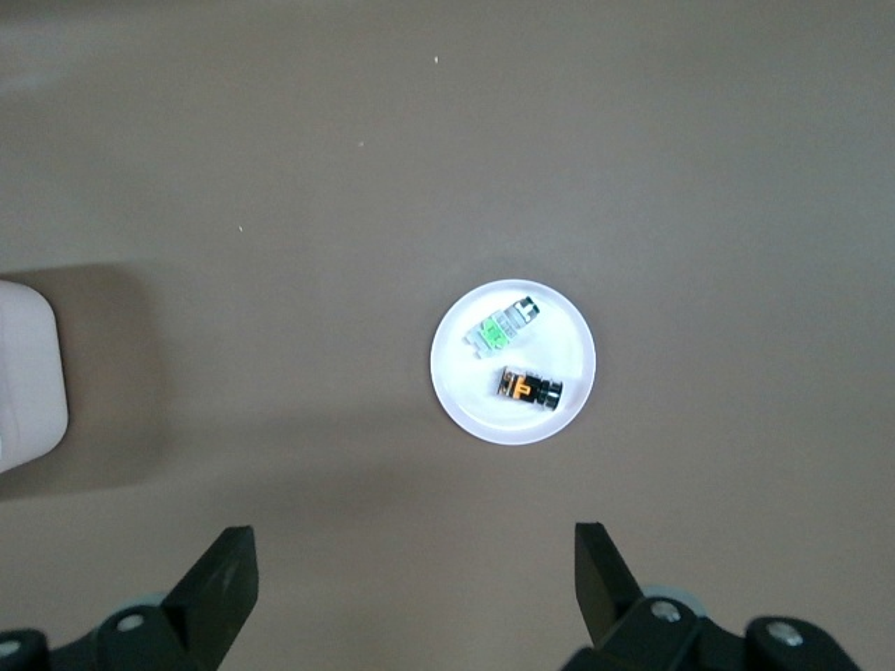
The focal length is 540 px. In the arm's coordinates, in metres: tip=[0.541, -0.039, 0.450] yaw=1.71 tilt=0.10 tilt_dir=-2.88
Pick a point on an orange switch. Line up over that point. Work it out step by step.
Orange switch: at (527, 387)
Going straight down, the gripper lands at: (442, 384)
Offset right in the picture ~ 0.092 m
Offset up in the picture ~ -0.003 m
Picture right, in the arm's axes = (cos(yaw), sin(yaw)) = (cos(1.71), sin(1.71)) = (-0.139, 0.990)
Picture up, in the arm's axes = (-sin(yaw), cos(yaw)) = (-0.990, -0.139)
Move = offset right * picture right + offset up * picture up = 0.092 * (-0.139, 0.990) + (-0.003) * (-0.990, -0.139) = (-0.010, 0.091) m
New position = tip + move = (0.541, -0.039) + (-0.010, 0.091) = (0.531, 0.052) m
Length of the move = sqrt((-0.010)**2 + 0.091**2) = 0.092 m
Already lined up (within 0.02 m)? 0.092 >= 0.02, so no
